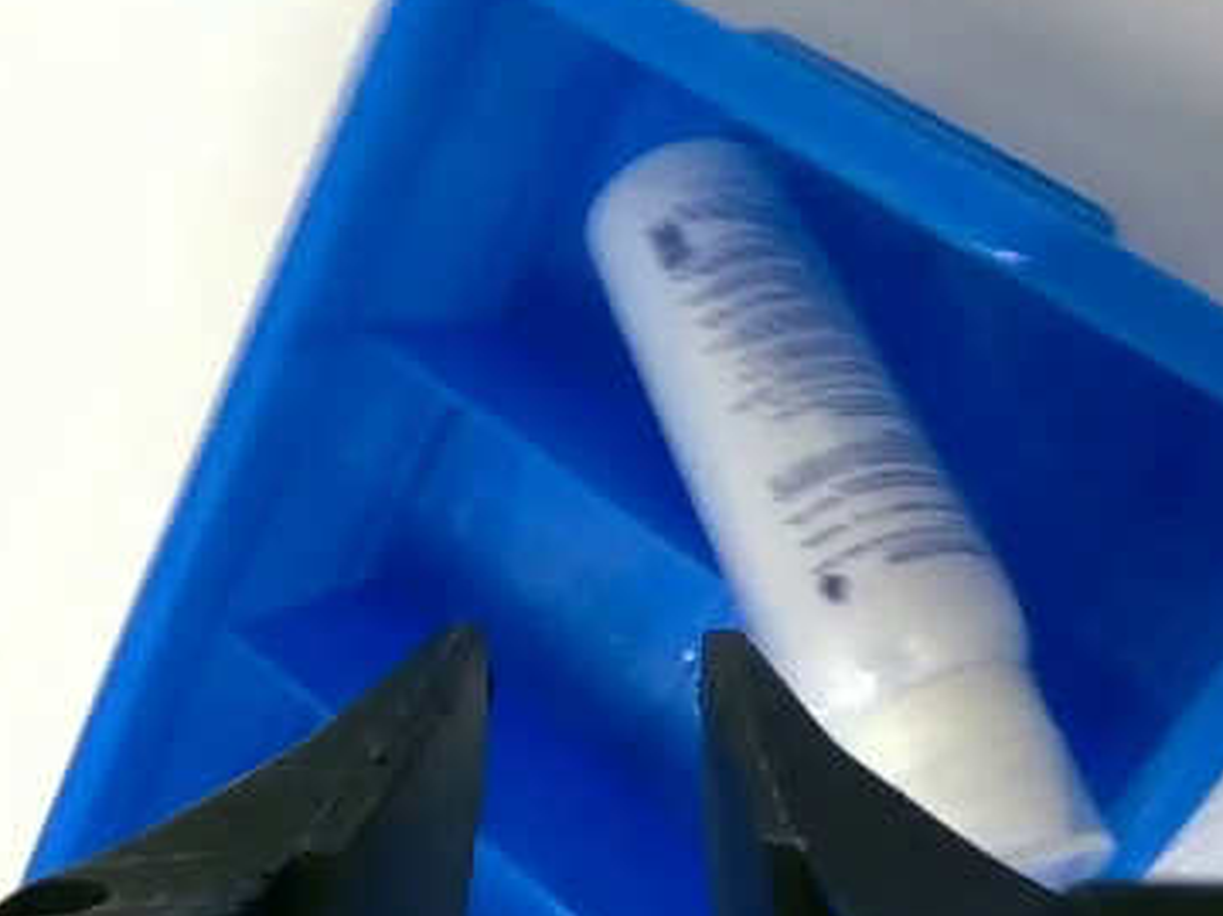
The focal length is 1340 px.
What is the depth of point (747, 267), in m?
0.258
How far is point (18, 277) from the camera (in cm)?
41.8
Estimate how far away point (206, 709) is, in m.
0.340
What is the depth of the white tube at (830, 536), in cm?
23.5
